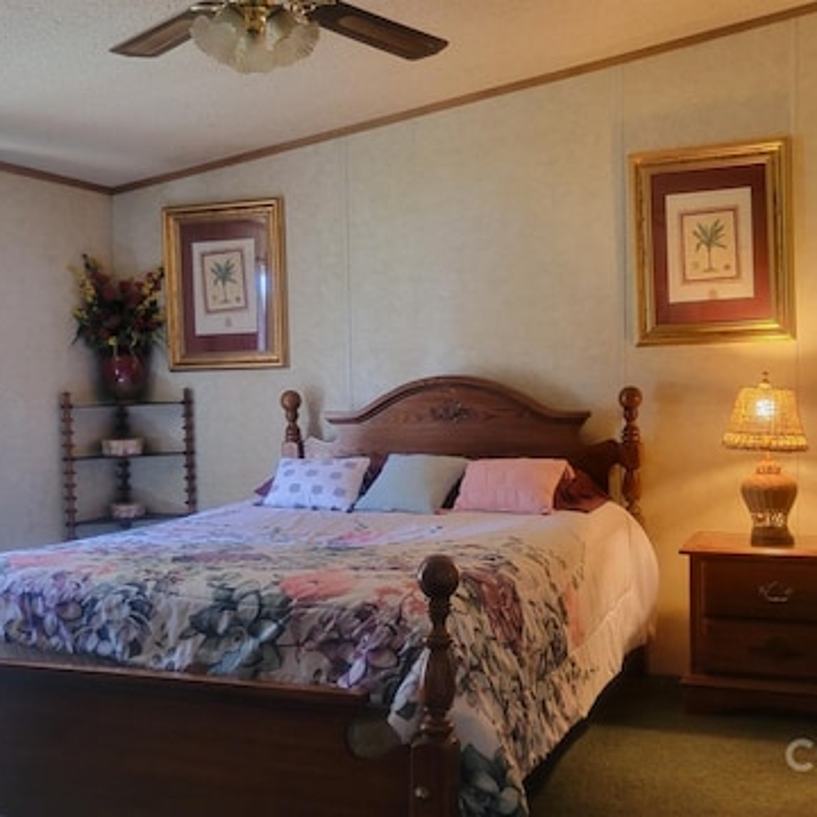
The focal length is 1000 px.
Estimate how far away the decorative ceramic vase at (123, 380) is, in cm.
505.7
